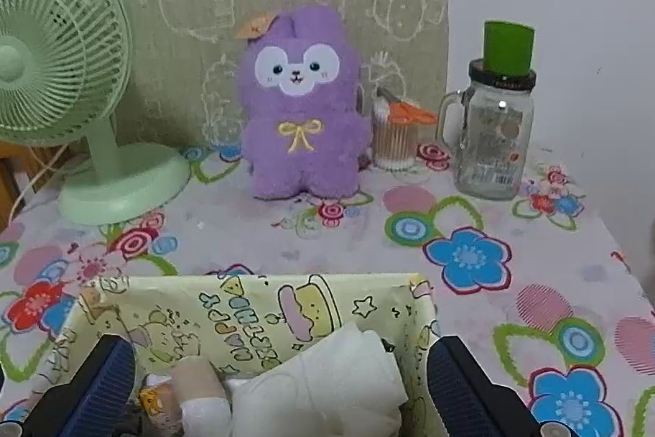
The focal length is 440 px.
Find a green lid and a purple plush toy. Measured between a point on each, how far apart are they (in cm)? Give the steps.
Green lid: pixel (508, 48), depth ≈ 35.3 cm
Purple plush toy: pixel (302, 113), depth ≈ 43.9 cm
Difference across the image ≈ 20.0 cm
Depth difference = 43.9 - 35.3 = 8.6 cm
Total distance = √(difference across the image² + depth difference²) = √(20.0² + 8.6²) = 21.8 cm
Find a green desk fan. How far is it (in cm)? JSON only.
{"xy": [31, 70], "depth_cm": 32.5}
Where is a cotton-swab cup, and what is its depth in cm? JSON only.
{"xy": [394, 138], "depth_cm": 48.5}
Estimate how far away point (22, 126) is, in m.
0.369
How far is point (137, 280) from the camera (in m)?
0.243
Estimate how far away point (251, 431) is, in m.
0.197
